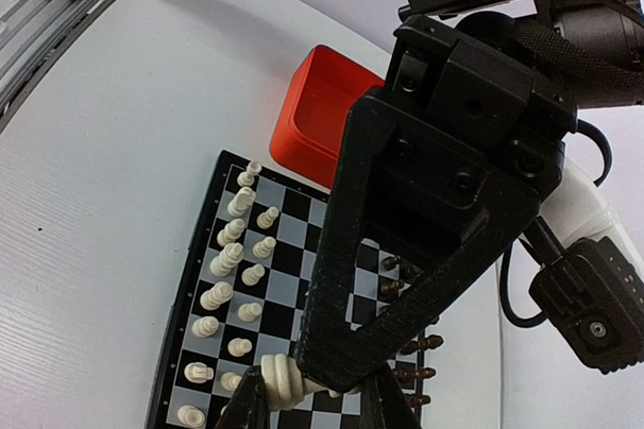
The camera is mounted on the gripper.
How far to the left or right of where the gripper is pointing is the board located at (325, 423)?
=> right 0.2 centimeters
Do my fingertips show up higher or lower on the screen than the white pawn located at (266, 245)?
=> lower
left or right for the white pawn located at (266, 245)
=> left
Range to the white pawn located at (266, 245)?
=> around 32.5 centimeters
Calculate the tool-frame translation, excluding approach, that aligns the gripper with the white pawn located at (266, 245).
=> left 4.2 centimeters / down 9.6 centimeters
